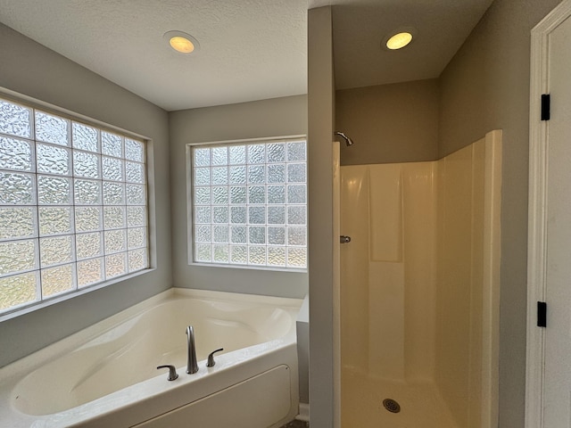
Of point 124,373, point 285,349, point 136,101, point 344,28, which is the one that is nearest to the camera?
point 344,28

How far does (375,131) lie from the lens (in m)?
1.77

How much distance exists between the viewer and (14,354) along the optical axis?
49.9 inches

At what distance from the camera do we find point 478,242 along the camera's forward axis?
113cm

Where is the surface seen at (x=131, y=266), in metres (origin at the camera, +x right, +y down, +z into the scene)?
(-1.46, 0.50, 2.07)

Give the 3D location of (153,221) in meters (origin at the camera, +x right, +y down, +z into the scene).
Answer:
(-1.34, 0.08, 2.23)

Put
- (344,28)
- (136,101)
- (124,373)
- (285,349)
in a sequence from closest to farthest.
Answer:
1. (344,28)
2. (285,349)
3. (124,373)
4. (136,101)

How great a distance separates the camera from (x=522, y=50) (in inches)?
33.5

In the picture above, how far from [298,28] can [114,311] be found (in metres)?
2.48

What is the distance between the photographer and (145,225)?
224cm

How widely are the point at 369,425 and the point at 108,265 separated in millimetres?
2294

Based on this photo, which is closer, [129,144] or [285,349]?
[285,349]

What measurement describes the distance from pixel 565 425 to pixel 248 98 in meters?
2.60

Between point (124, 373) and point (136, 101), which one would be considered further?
point (136, 101)

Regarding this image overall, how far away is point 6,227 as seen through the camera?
1293 millimetres

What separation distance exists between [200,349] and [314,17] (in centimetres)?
270

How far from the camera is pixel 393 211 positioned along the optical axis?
172cm

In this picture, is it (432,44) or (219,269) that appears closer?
(432,44)

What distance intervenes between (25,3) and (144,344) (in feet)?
7.75

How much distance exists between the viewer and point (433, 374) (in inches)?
65.6

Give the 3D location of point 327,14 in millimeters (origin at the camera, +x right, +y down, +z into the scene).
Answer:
(209, -985, 1079)

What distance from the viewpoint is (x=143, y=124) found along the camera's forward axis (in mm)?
2098

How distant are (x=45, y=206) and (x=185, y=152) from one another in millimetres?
1204
